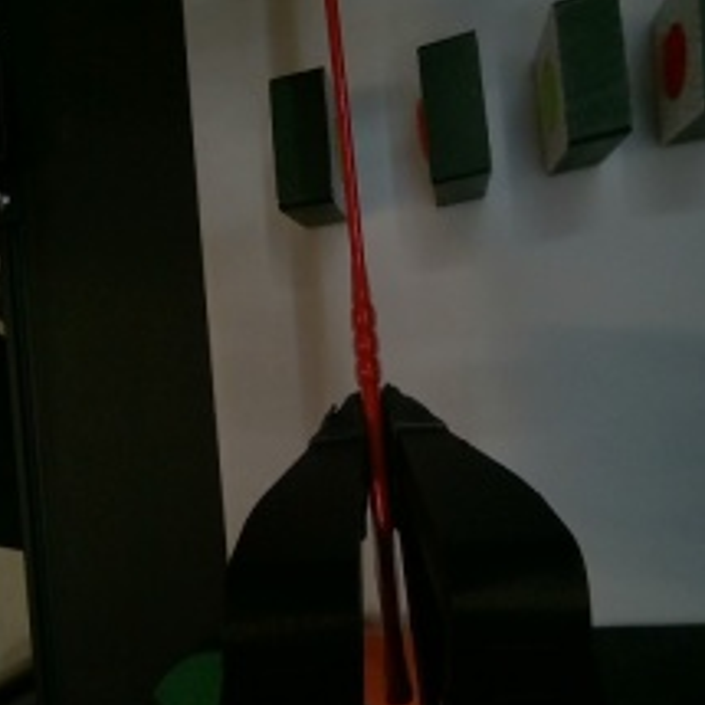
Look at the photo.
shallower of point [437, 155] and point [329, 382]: Point [437, 155]
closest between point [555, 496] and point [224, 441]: Point [555, 496]
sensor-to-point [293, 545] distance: 7.7 cm
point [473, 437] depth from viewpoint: 21.8 cm
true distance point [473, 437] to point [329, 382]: 6.6 cm
